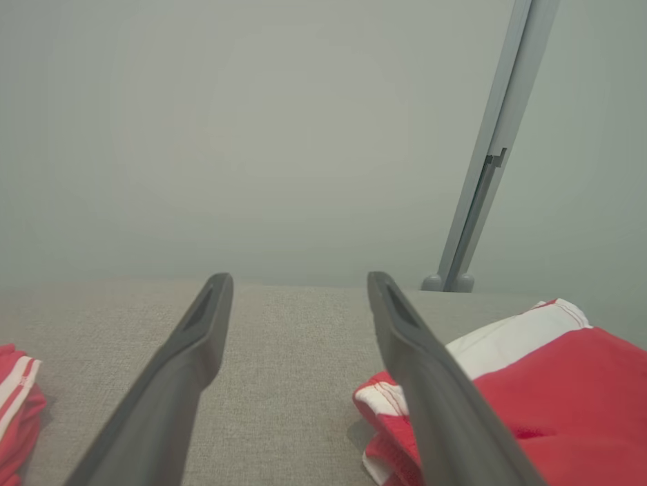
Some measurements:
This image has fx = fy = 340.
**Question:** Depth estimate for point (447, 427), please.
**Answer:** I'd estimate 6.0 centimeters.

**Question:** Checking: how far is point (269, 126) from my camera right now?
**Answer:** Point (269, 126) sits about 56.4 centimeters away.

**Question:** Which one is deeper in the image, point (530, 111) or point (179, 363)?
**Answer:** point (530, 111)

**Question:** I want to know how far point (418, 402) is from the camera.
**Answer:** It's 7.0 centimeters away.

